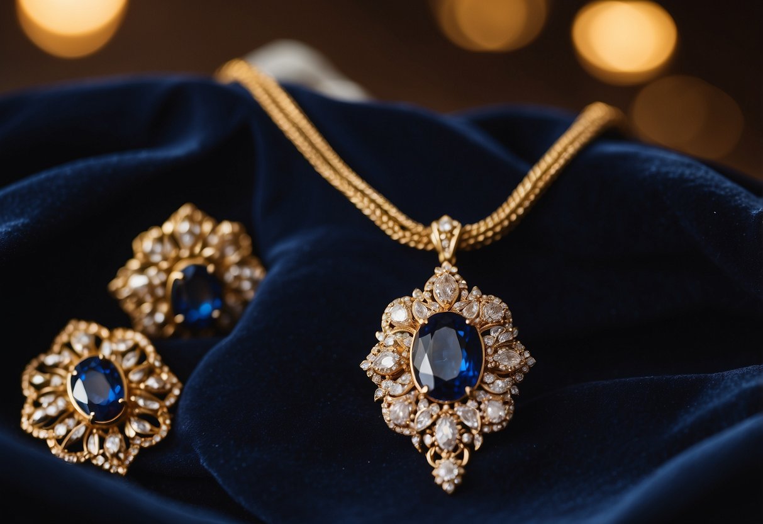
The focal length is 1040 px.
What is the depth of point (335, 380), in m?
0.20
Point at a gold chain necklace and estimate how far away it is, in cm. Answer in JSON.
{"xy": [440, 322], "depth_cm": 19.6}
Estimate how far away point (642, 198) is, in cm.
21.7
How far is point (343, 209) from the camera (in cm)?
23.4
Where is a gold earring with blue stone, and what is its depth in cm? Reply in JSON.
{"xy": [99, 395], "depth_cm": 19.9}
